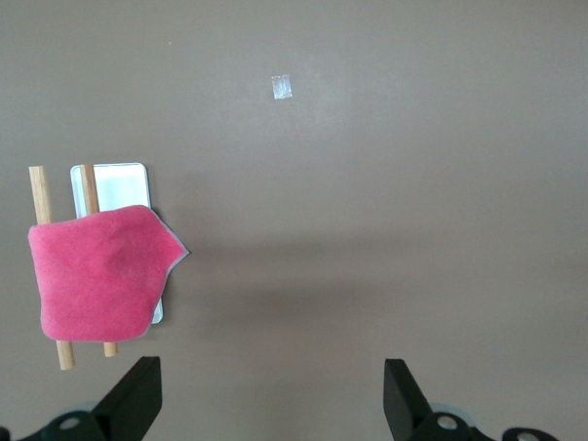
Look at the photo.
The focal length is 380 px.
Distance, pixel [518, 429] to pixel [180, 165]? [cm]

I'd say 50.7 centimetres.

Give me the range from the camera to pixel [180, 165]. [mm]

537 millimetres.

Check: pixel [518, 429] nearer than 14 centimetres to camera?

Yep.

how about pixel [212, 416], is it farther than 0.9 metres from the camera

Nope.

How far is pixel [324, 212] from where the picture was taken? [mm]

544 millimetres from the camera.

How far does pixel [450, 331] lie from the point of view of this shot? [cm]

About 56.9 centimetres.

